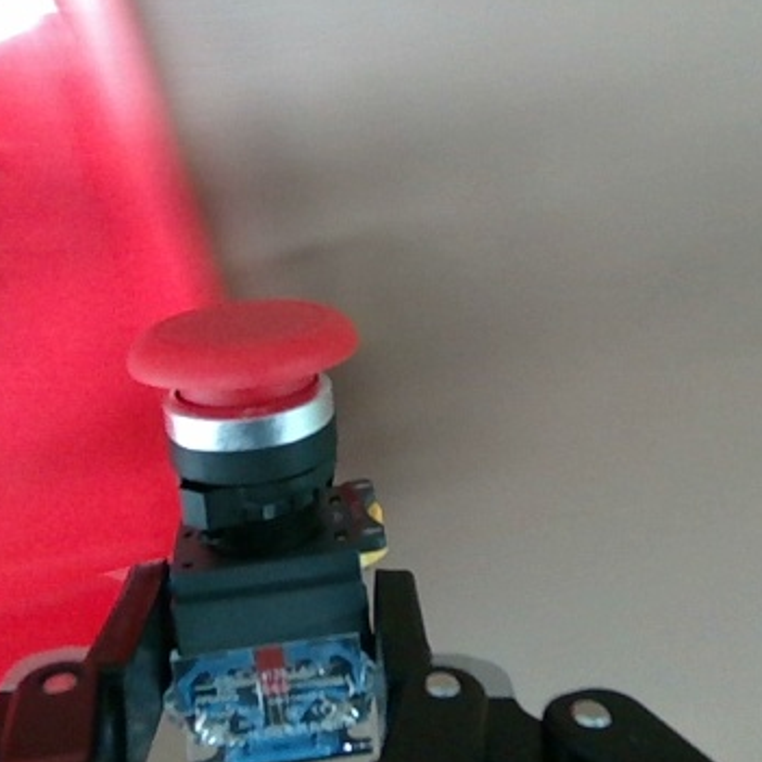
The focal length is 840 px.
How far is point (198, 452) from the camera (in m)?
0.145
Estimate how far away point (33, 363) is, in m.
0.277
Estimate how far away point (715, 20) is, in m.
0.268
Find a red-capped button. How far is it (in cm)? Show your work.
Location: (233, 352)
Edges: (128, 360), (356, 346)
Size in the image = √((356 − 128)² + (360 − 346)²) = 228 px
True size ≈ 4.1 cm
Depth = focal length × true size ÷ size in the image = 840 × 4.1 ÷ 228 = 15.1 cm
